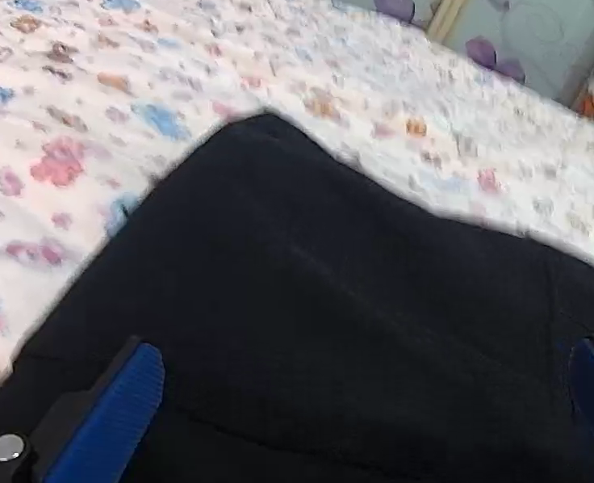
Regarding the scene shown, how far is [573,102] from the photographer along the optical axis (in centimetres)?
201.1

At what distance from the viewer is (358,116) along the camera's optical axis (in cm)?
48.9

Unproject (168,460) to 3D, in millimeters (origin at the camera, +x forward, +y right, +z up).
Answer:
(124, -37, -60)

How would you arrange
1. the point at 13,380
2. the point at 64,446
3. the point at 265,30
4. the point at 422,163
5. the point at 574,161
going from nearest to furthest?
the point at 64,446 → the point at 13,380 → the point at 422,163 → the point at 265,30 → the point at 574,161

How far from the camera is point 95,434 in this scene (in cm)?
8.1

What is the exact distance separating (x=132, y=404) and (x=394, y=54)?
1.036 metres

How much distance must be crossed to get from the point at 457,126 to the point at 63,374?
64.4 cm

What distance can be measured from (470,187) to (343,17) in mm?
787

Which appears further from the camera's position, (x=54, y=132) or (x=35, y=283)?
(x=54, y=132)

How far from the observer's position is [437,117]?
0.661m

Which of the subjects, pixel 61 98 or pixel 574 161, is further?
pixel 574 161

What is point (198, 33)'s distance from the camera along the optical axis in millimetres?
515

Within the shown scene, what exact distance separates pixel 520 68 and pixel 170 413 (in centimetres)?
227.7

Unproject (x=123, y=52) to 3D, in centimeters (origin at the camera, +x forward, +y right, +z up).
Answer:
(40.3, -16.1, 16.4)

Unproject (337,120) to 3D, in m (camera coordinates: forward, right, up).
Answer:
(0.472, 0.039, 0.117)

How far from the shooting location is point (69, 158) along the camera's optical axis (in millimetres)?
244

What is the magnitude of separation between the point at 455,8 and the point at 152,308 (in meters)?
2.147

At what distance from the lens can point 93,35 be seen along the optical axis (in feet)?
1.344

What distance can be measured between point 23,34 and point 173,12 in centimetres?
25.5

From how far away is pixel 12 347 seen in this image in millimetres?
153

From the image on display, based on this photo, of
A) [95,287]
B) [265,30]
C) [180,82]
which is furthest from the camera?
[265,30]

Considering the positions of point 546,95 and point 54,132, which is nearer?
point 54,132

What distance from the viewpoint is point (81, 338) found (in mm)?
140
